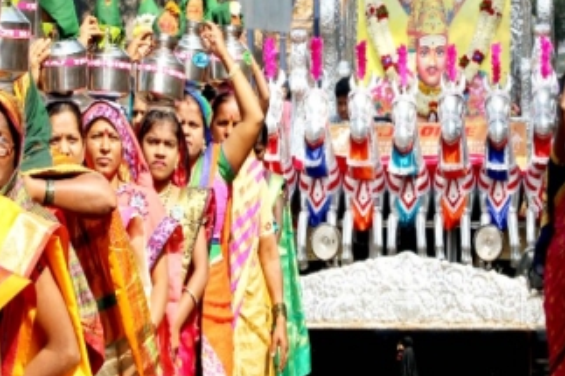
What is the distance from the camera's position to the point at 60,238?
5.10 m

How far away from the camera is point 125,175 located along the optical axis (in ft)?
26.8

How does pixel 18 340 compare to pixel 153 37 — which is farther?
pixel 153 37

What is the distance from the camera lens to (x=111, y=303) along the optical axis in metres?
6.45

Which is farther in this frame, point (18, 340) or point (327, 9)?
point (327, 9)

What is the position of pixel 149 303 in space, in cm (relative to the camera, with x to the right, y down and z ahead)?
(-43, 37, 714)

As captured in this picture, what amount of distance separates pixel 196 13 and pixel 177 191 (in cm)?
309

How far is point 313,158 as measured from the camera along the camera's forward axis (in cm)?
1540

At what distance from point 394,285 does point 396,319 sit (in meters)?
0.22

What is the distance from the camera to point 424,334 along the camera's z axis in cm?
1635

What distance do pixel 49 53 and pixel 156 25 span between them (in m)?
2.10

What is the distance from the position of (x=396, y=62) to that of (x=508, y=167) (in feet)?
21.8

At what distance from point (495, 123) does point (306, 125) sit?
1.38m

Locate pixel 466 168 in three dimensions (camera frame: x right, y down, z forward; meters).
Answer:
(1.30, -0.14, 15.46)

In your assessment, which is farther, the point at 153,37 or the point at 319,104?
the point at 319,104

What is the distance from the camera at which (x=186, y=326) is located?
825 cm

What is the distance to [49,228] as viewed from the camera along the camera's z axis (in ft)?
16.5

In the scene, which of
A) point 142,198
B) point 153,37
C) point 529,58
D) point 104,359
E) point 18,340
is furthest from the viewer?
point 529,58

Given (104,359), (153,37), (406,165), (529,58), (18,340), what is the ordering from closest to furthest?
(18,340) < (104,359) < (153,37) < (406,165) < (529,58)

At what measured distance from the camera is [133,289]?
6.52 meters

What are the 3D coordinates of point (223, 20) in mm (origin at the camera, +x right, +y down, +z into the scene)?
(-344, -971, 12658)

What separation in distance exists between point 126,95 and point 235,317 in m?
1.15

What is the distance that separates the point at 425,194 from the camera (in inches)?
608
